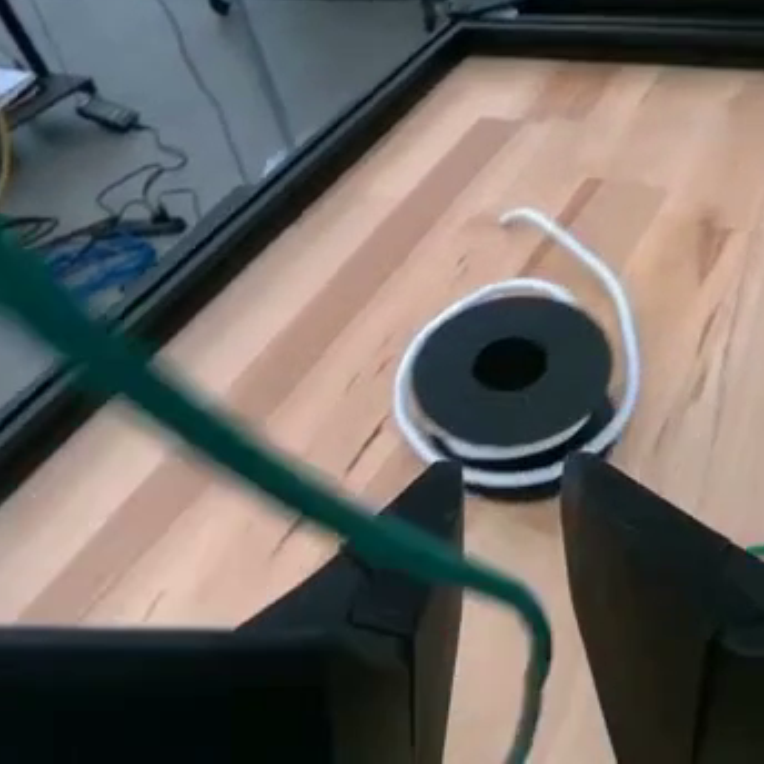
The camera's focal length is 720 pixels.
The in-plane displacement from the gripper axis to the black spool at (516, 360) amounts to 0.01 meters to the right and 0.03 meters down.
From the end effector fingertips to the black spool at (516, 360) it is 0.14 meters.
